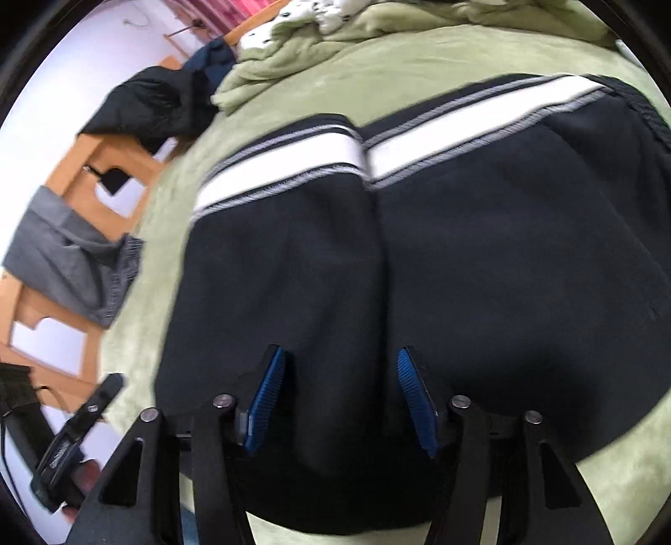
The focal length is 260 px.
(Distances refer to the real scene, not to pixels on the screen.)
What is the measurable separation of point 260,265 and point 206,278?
54 millimetres

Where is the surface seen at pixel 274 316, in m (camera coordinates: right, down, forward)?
(-0.036, 0.017, 0.137)

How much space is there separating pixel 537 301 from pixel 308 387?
0.112m

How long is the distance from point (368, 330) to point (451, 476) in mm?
78

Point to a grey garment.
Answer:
[72,259]

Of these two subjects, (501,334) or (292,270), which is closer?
(501,334)

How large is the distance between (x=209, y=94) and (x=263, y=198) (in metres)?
0.928

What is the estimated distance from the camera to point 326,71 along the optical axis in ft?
1.318

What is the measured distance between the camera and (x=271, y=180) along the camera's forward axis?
0.170 meters

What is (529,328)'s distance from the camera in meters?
0.092

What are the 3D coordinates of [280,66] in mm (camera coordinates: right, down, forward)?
(-158, -578, 485)

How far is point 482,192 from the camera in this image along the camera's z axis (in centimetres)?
12.8

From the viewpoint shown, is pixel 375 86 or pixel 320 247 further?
pixel 375 86

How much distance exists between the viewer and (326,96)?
328 mm

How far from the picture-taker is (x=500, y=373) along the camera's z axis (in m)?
0.092

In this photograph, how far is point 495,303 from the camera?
0.104 metres

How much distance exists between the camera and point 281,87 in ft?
1.623

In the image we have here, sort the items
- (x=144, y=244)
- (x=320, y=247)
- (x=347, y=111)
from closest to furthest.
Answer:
(x=320, y=247)
(x=347, y=111)
(x=144, y=244)
